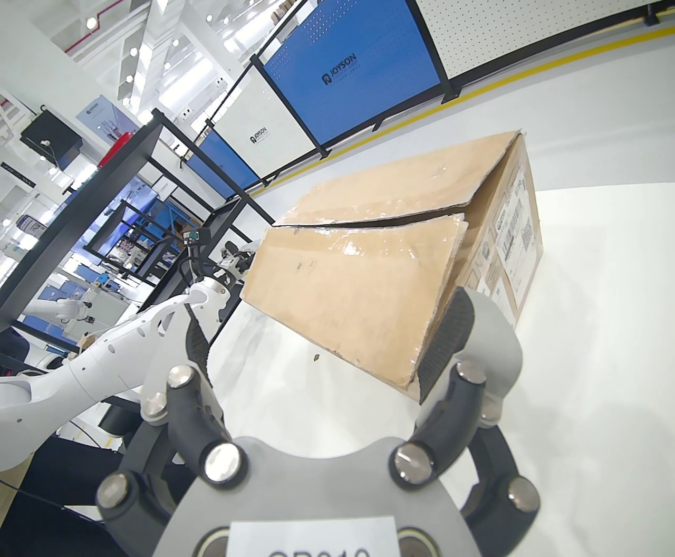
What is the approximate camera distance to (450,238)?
6.52 inches

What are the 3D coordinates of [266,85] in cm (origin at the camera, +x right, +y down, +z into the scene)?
(-58.9, -202.3, 246.8)

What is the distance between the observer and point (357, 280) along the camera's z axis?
22.3 cm

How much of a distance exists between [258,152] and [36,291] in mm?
3140

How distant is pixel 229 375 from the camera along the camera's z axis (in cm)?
58.8

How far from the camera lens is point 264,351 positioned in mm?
555

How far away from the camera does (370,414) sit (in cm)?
33.4

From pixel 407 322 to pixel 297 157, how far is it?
3408 mm

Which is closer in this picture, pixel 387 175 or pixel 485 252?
pixel 485 252

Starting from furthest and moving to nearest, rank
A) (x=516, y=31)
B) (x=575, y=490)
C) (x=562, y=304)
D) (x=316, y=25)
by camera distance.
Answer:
1. (x=316, y=25)
2. (x=516, y=31)
3. (x=562, y=304)
4. (x=575, y=490)

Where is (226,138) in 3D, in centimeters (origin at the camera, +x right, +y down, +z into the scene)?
(-131.1, -195.6, 333.2)

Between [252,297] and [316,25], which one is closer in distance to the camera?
[252,297]

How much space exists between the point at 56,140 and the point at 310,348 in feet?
13.50

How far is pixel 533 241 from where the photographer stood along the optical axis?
270mm

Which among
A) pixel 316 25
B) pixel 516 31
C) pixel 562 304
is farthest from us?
pixel 316 25

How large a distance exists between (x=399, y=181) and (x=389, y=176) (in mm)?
32

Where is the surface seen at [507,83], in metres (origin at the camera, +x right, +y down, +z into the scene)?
(1.231, -1.359, 1.549)

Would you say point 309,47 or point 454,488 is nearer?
point 454,488

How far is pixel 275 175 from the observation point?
11.902ft

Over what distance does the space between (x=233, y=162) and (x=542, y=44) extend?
11.620 feet

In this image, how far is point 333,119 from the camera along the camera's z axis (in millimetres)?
2537

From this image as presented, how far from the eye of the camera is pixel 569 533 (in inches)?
6.99

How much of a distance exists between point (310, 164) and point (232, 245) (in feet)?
9.06
